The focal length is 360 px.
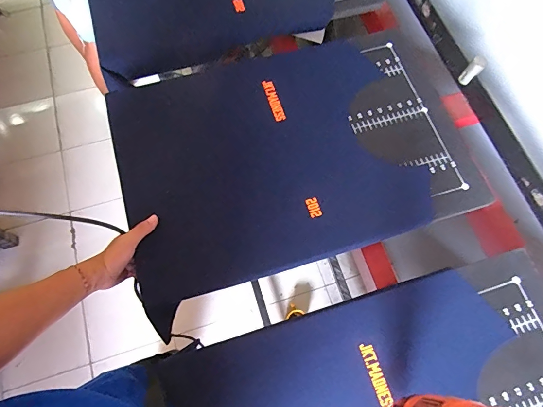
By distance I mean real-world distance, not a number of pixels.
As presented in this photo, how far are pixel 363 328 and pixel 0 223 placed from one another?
5.141 feet

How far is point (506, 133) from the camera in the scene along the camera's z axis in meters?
0.654

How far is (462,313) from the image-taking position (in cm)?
54.4

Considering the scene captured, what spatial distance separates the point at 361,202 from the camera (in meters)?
0.601

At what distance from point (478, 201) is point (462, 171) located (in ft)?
0.192

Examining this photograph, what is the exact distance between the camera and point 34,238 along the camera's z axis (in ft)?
5.143

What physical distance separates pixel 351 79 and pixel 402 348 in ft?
1.576

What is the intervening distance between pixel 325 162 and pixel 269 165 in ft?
0.319

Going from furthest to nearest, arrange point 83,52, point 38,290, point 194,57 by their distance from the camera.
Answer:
point 83,52 > point 194,57 > point 38,290

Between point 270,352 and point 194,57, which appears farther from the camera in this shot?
point 194,57

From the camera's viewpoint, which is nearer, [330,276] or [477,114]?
[477,114]

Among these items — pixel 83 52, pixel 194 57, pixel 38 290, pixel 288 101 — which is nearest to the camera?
pixel 38 290

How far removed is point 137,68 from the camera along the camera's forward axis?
0.734 m

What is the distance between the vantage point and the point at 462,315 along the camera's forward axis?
0.543 m

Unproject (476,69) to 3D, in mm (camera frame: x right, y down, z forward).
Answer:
(372, -244, 655)

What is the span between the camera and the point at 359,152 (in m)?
0.631

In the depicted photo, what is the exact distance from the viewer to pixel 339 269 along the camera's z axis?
1.344 m

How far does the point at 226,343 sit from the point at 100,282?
0.212m

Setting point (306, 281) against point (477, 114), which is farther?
point (306, 281)

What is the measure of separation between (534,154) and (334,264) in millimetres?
787

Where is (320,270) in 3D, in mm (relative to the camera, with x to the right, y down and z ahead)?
(200, 272, 1456)

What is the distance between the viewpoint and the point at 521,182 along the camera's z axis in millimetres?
617

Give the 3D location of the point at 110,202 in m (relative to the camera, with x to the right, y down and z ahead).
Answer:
(-0.744, -0.004, 1.626)
